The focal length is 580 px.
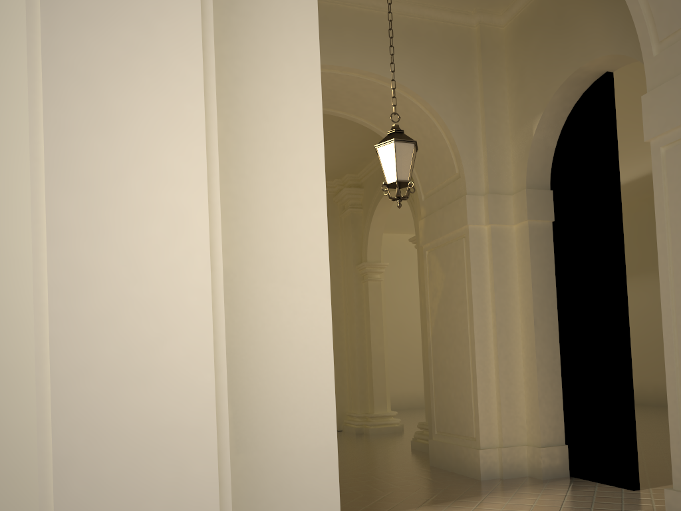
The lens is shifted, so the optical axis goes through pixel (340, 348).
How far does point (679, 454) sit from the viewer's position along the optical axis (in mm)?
5120

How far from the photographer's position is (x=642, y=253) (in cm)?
1902

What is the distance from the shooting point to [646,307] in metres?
19.0

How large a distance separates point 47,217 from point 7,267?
6.10ft

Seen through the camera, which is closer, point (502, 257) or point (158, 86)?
point (158, 86)

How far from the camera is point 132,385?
206 centimetres

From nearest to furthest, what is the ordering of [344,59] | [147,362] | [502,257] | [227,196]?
[147,362] < [227,196] < [344,59] < [502,257]

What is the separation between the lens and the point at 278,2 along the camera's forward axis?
8.96 ft

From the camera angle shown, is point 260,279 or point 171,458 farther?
point 260,279

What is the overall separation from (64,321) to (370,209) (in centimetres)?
1283

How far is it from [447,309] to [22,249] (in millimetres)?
6378

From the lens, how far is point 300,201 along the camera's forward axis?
2716 mm

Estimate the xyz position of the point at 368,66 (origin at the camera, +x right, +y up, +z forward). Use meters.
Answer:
(0.37, 3.79, 7.84)

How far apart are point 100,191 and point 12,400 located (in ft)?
6.72

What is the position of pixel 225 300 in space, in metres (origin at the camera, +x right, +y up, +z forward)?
(-0.51, 0.21, 2.58)

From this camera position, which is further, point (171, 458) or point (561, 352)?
point (561, 352)

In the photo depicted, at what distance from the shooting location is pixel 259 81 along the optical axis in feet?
8.80

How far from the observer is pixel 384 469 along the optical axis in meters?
9.28

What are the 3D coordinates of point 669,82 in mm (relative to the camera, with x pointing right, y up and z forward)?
(2856, 2306, 5058)

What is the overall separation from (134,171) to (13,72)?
226 cm

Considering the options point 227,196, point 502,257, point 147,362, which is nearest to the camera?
point 147,362

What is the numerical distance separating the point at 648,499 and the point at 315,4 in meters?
6.20

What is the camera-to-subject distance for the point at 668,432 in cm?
1209
